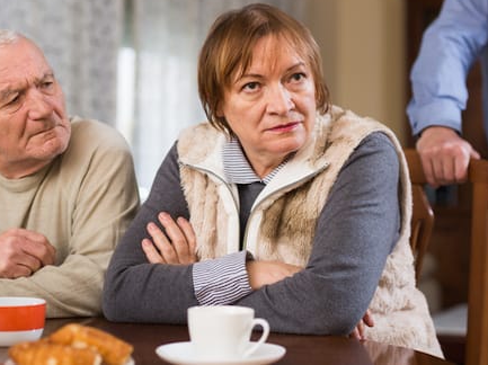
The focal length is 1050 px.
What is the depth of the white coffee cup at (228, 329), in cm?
112.7
